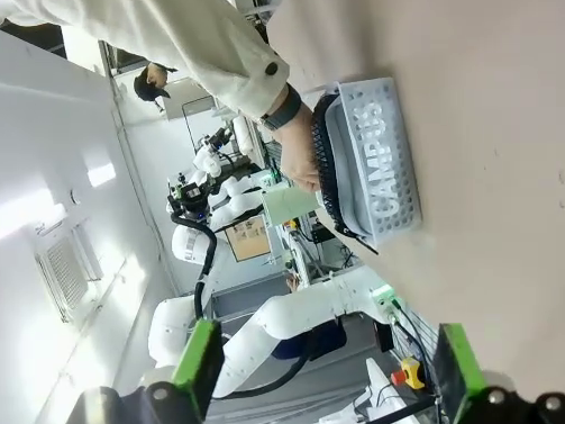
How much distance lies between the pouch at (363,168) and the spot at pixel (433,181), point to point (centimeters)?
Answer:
8
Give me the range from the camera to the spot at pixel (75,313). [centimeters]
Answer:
273
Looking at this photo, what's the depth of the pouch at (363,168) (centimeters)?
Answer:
46
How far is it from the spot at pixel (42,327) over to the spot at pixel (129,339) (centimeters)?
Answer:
137
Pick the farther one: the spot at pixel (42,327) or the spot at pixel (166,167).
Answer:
spot at pixel (166,167)
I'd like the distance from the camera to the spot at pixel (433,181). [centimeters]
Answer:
45
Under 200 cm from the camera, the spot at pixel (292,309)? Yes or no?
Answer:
Yes.
